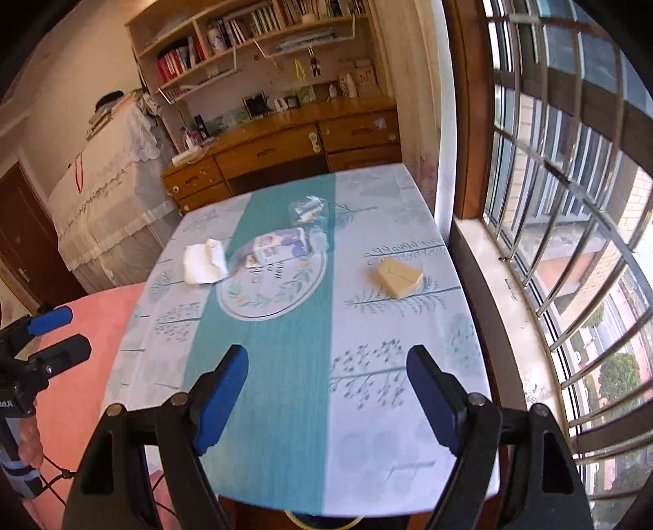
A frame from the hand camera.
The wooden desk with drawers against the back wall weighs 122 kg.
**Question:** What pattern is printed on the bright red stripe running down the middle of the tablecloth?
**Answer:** The stripe is teal, not red.

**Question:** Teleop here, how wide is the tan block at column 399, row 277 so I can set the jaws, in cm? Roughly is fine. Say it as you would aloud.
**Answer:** Six centimetres.

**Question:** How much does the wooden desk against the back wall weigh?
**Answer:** 122 kg

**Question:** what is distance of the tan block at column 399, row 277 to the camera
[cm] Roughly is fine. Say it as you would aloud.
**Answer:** Thirty-two centimetres.

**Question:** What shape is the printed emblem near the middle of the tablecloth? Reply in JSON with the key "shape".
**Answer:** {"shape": "circle"}

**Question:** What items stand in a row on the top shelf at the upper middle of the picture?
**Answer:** Books

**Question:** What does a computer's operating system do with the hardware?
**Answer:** It manages the hardware and shares its resources among the running programs.

